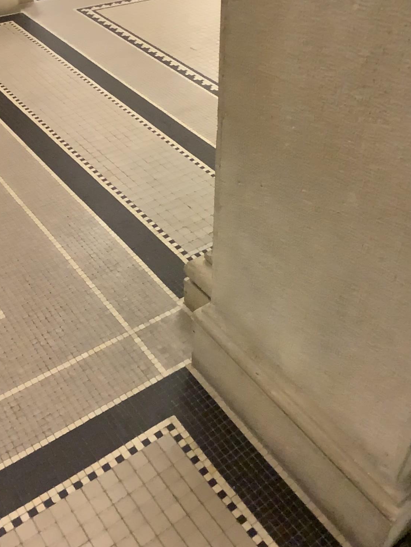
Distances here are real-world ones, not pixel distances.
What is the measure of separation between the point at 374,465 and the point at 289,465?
0.30m

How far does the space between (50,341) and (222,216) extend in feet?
2.58

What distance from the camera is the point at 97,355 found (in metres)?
1.81

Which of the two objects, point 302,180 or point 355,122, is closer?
point 355,122

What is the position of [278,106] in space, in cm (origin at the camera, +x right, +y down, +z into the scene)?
(13, -31, 105)

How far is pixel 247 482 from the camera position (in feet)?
4.95

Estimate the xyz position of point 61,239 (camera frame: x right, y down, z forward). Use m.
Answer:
(-0.55, -0.13, 2.23)

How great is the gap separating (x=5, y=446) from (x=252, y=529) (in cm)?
67

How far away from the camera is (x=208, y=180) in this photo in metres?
2.58

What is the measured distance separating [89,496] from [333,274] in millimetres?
840

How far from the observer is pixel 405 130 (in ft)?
2.77

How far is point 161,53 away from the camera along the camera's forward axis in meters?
3.62

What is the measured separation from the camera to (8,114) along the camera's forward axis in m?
2.96

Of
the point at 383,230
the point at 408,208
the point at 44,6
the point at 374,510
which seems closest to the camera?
the point at 408,208

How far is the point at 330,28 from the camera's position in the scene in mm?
880

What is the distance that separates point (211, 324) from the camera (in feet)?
5.28

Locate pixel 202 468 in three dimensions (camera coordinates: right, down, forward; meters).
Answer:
(-0.01, 0.50, 1.53)

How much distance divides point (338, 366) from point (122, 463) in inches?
25.8

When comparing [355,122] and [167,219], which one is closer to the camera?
[355,122]

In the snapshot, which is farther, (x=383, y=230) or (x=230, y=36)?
(x=230, y=36)

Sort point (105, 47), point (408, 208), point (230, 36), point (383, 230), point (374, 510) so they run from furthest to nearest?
point (105, 47), point (374, 510), point (230, 36), point (383, 230), point (408, 208)

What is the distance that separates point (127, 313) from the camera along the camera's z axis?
194 centimetres

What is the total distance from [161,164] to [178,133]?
0.95 feet
